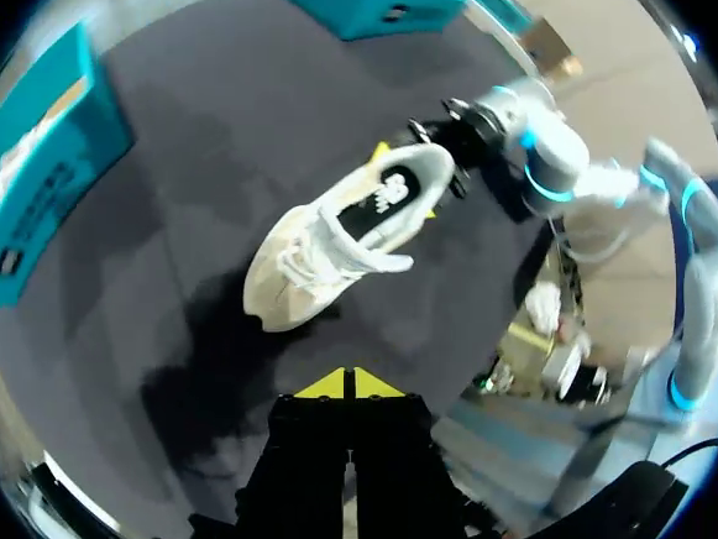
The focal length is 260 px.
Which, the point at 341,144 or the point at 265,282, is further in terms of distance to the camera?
the point at 341,144

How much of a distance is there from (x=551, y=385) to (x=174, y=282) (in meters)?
2.501

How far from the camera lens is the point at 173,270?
25.9 centimetres

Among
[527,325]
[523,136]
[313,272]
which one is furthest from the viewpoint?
[527,325]

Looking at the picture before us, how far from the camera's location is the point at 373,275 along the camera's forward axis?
0.354 meters

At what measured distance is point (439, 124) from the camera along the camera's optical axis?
1.372 ft

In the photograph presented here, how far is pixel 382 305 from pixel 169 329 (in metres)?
0.283

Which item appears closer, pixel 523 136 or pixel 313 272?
pixel 313 272

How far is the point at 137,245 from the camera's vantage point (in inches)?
9.43

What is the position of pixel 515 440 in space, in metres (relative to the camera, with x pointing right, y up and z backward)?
(0.385, -0.415, -0.448)

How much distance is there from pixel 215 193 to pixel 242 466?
380 mm

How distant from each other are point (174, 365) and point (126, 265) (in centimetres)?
14.2

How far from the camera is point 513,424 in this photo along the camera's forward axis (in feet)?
1.650

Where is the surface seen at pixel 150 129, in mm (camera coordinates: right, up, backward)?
(-294, 200, -240)

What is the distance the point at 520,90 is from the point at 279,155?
40.0cm

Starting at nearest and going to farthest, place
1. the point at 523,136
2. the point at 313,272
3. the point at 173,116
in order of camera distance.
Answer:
the point at 313,272 < the point at 173,116 < the point at 523,136

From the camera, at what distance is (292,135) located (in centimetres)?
31.9

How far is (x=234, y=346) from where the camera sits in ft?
0.927

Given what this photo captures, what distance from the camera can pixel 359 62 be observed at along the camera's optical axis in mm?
365

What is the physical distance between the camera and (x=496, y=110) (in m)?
0.292

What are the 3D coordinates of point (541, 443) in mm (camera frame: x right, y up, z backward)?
(424, -397, -387)

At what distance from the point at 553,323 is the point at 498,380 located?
98.5 cm
